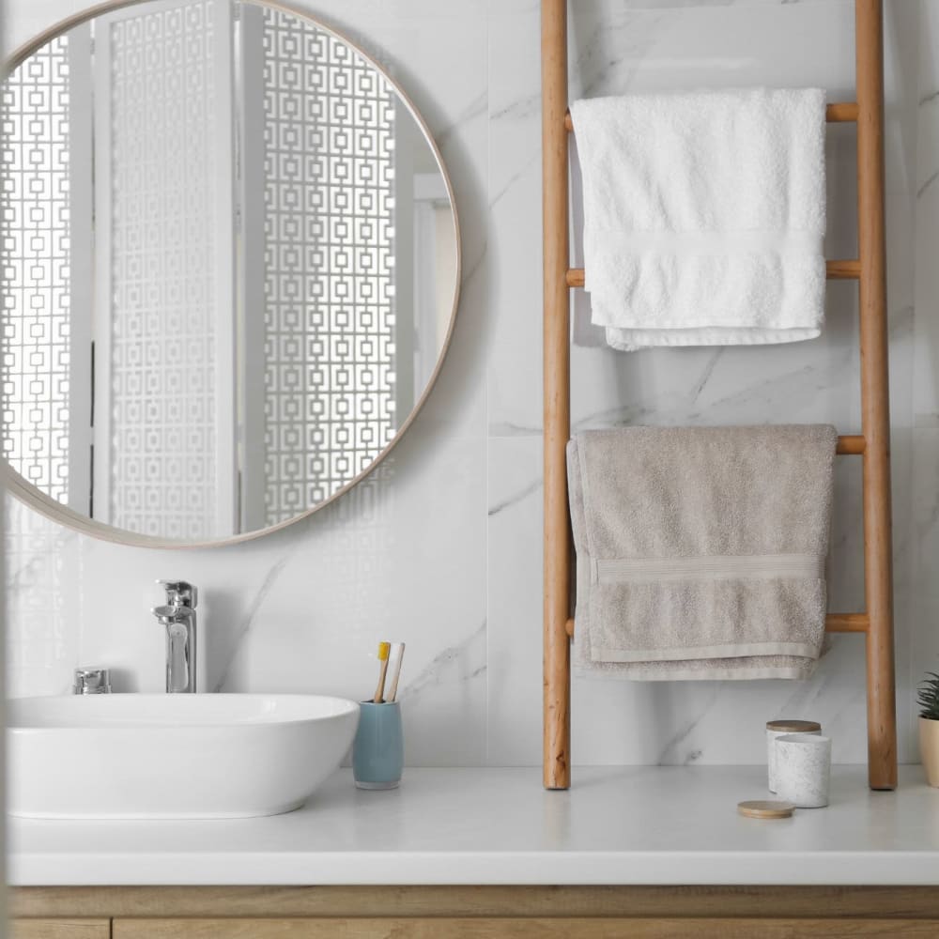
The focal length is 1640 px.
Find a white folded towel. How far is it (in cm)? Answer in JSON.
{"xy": [704, 216], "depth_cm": 212.1}
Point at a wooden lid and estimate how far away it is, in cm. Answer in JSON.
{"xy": [766, 808], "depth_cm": 196.9}
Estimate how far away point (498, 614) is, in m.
2.254
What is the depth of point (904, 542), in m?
2.243
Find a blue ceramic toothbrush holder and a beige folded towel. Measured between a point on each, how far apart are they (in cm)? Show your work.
Blue ceramic toothbrush holder: at (378, 746), depth: about 209.9 cm
Beige folded towel: at (700, 549), depth: about 209.5 cm
Gap in the image plane: about 48.4 cm
Depth gap = 209.9 - 209.5 = 0.4 cm
Distance = sqrt(gap in the image plane^2 + depth gap^2) = sqrt(48.4^2 + 0.4^2) = 48.4 cm
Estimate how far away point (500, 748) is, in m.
2.256
